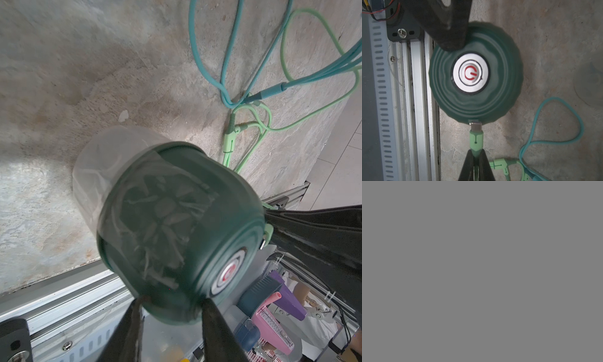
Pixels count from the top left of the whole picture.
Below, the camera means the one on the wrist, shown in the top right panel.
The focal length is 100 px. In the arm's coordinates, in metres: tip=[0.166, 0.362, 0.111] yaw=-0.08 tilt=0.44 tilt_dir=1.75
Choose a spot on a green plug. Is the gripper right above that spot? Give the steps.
Green plug: pixel (476, 137)
Spot straight below the gripper: (482, 122)
Gap right in the image ~ 0.002 m
Gap up in the image ~ 0.021 m, ignoring height (the point only appears below the landing spot because of the viewpoint)
Image right, in the arm's axes = (cos(yaw), sin(yaw)) = (cos(-0.08), sin(-0.08)) = (0.997, -0.080)
Image up, in the arm's axes = (-sin(yaw), cos(yaw)) = (0.080, 0.997)
Move = gap right * image right + gap up * image up = 0.002 * (0.997, -0.080) + 0.021 * (0.080, 0.997) = (0.004, 0.021) m
Target = tip + move = (0.166, 0.362) + (0.004, 0.021) = (0.170, 0.383) m
Length of the move = sqrt(0.004**2 + 0.021**2) = 0.021 m
Lined up (within 0.02 m)? 0.021 >= 0.02, so no
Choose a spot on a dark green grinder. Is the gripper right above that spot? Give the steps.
Dark green grinder: pixel (476, 101)
Spot straight below the gripper: (482, 122)
Gap right in the image ~ 0.001 m
Gap up in the image ~ 0.047 m
Image right, in the arm's axes = (cos(yaw), sin(yaw)) = (cos(-0.08), sin(-0.08)) = (0.997, -0.080)
Image up, in the arm's axes = (-sin(yaw), cos(yaw)) = (0.080, 0.997)
Move = gap right * image right + gap up * image up = 0.001 * (0.997, -0.080) + 0.047 * (0.080, 0.997) = (0.005, 0.047) m
Target = tip + move = (0.166, 0.362) + (0.005, 0.047) = (0.171, 0.409) m
Length of the move = sqrt(0.005**2 + 0.047**2) = 0.047 m
Lined up (within 0.02 m)? 0.047 >= 0.02, so no
